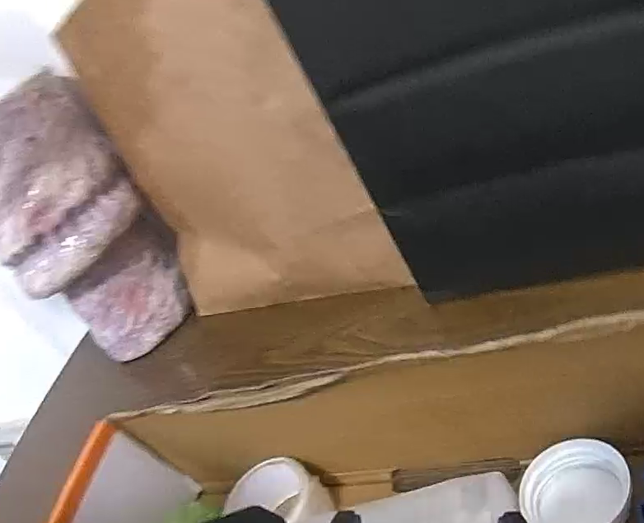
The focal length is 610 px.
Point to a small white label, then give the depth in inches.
I don't see any small white label in this image.
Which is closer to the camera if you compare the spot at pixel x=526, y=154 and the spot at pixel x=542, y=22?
The spot at pixel x=542, y=22
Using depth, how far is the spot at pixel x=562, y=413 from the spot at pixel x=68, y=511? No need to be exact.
9 inches
